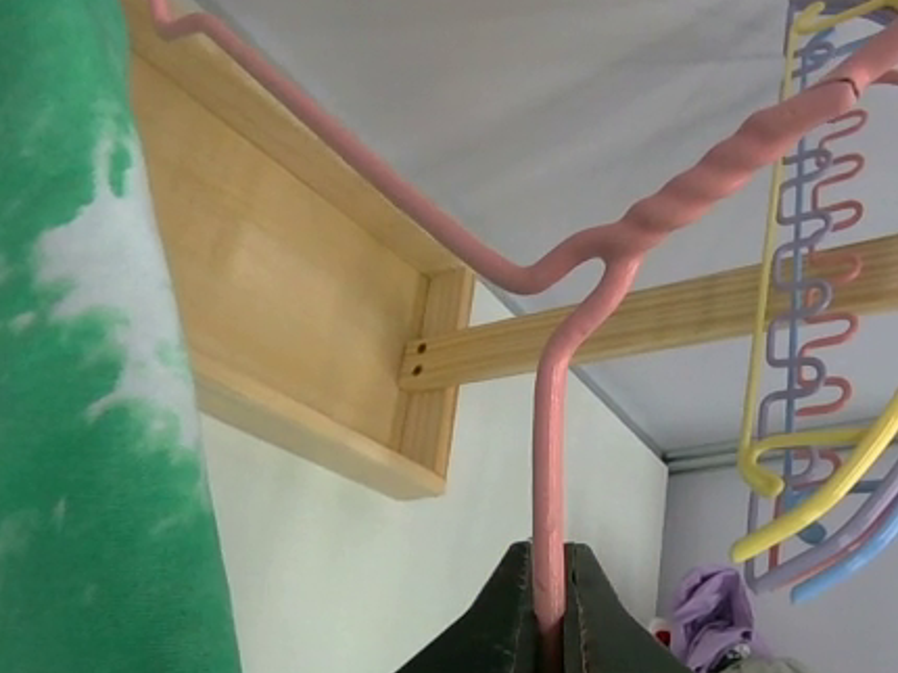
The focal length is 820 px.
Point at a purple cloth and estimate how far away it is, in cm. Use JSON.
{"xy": [713, 611], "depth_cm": 86.3}
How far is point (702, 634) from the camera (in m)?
0.830
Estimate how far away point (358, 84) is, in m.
0.704
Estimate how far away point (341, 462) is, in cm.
64.0
